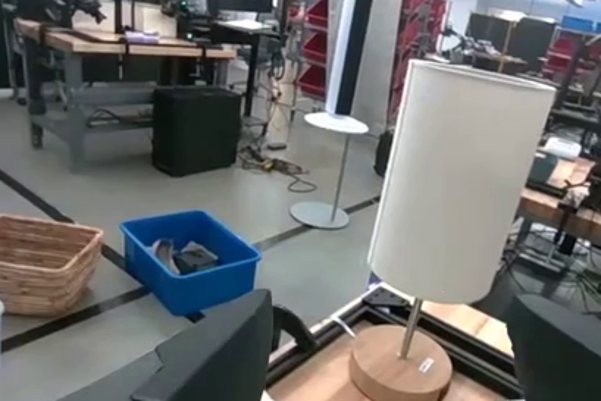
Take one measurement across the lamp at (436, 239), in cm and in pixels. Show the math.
Physical span ≈ 14.1 cm
Edge pixels: (374, 226), (499, 253)
Span in the image = √((499 − 374)² + (253 − 226)²) = 128 px
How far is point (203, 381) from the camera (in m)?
0.068
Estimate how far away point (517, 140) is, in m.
0.464
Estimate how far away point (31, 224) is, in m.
1.977
